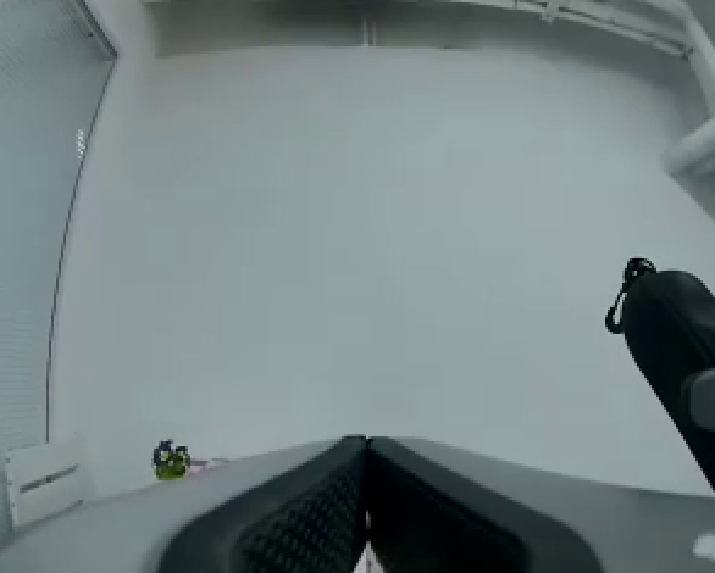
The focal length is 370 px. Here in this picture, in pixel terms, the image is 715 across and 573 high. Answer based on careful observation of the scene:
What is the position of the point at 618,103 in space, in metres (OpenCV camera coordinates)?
(1.435, -0.992, 1.623)

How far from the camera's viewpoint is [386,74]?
5.169 feet

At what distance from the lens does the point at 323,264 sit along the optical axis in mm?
1383

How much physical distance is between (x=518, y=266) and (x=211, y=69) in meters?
1.682

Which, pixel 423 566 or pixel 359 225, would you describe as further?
pixel 359 225

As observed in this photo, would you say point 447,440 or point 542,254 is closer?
point 447,440

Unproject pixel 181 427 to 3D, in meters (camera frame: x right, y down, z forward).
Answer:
(-0.640, 0.522, 1.243)

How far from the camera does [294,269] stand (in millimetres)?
1375

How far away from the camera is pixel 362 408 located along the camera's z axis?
4.221 ft

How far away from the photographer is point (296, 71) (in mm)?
1560

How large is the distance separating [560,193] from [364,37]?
1.220m

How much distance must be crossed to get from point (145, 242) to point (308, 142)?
0.792m

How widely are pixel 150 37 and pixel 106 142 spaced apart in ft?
2.165

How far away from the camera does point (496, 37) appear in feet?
5.465

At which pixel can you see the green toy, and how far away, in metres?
[172, 459], 0.830 metres

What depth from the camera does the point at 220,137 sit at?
1476mm

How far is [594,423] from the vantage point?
4.262 feet

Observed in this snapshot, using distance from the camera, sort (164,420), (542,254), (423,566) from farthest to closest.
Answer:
(542,254), (164,420), (423,566)
